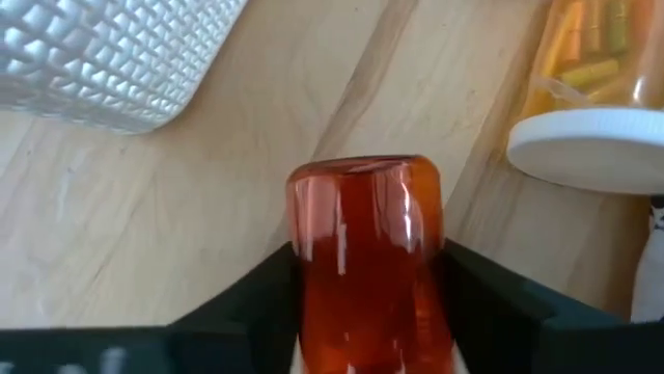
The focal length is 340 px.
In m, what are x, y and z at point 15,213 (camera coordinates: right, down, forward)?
(-0.097, 0.007, 0.101)

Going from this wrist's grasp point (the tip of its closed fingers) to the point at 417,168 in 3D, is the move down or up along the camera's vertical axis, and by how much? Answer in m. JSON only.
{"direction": "up", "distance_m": 0.024}

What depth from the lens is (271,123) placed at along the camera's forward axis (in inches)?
4.07

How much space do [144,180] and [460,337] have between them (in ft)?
0.33

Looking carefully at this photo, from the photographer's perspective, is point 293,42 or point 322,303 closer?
point 322,303

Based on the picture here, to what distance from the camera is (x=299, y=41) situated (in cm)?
10.4

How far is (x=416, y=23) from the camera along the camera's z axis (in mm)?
105

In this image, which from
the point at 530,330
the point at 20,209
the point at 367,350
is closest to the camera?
the point at 530,330

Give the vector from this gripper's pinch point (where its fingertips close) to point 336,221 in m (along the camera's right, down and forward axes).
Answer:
(-0.010, -0.012, -0.029)

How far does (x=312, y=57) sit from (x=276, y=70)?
0.47 inches

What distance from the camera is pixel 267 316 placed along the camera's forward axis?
66mm

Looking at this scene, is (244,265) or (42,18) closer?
(42,18)

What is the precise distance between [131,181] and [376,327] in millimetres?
83

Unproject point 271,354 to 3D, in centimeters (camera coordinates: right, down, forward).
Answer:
(-1.3, 3.4, 6.9)

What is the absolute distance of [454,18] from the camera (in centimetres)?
10.5

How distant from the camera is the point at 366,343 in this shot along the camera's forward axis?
8.0cm

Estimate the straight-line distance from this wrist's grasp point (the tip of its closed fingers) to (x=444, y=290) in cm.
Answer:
2.8

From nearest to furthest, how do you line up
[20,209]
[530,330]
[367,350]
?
[530,330] < [367,350] < [20,209]

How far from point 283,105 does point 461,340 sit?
0.08 meters

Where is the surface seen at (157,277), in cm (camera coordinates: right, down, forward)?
(-5.4, 2.6, 10.1)

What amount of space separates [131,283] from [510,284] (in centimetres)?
10.4

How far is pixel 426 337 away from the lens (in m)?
0.08

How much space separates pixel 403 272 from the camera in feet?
0.26

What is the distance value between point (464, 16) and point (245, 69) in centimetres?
7.1

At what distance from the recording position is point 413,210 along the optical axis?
0.265ft

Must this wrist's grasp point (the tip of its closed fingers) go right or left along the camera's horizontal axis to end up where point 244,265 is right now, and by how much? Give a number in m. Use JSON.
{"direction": "left", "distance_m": 0.037}
